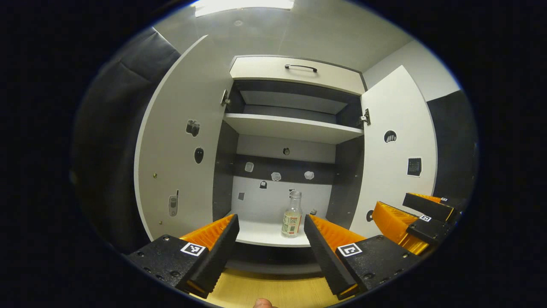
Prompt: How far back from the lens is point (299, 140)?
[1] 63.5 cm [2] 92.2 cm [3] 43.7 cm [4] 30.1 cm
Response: 1

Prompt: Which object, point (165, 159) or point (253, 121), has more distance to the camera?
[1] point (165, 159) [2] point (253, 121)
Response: 2

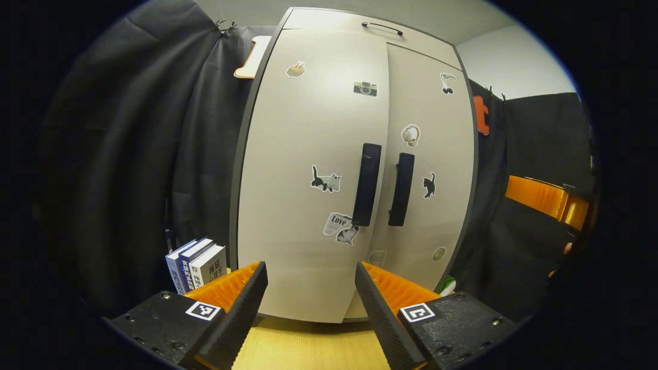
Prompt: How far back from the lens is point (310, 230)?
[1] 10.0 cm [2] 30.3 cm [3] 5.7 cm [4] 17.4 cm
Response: 2

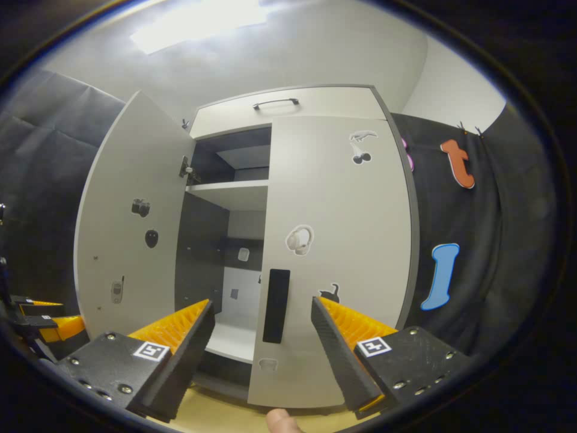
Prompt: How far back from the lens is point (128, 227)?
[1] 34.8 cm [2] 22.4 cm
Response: 2

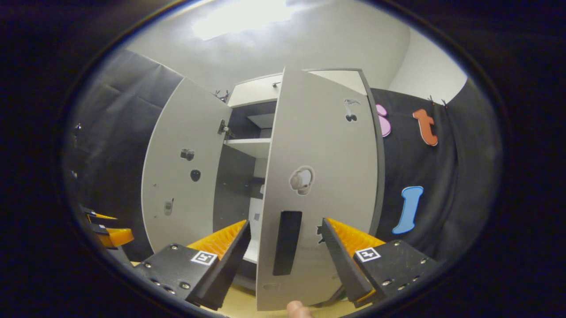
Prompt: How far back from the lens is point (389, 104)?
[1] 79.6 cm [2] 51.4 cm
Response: 2

